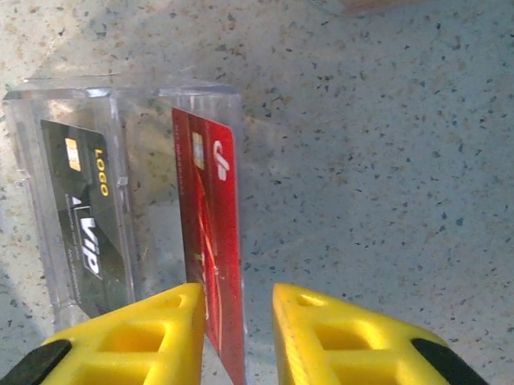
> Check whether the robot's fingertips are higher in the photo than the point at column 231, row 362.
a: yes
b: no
a
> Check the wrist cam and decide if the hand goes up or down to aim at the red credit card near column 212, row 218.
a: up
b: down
a
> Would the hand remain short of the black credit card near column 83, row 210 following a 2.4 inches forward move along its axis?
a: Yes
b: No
b
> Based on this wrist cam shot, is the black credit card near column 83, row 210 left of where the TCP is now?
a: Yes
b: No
a
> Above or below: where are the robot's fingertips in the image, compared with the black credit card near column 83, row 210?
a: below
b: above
a
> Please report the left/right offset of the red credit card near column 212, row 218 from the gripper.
0.3 inches left
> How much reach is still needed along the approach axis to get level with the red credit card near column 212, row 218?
0.9 inches
